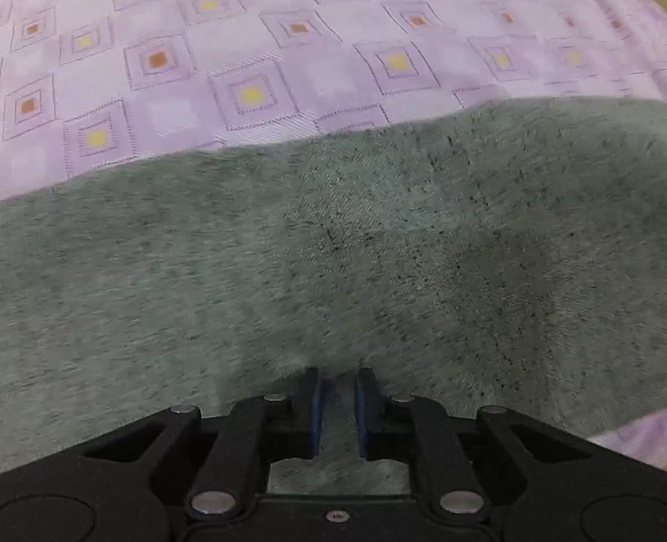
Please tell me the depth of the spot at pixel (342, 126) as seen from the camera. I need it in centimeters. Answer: 20.6 centimeters
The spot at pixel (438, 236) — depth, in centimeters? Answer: 16.0 centimeters
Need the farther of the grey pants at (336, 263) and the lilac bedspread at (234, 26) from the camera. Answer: the lilac bedspread
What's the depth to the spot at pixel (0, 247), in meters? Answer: 0.146 meters
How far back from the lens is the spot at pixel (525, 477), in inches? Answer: 2.6 inches
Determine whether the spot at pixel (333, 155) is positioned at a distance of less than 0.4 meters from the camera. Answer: yes
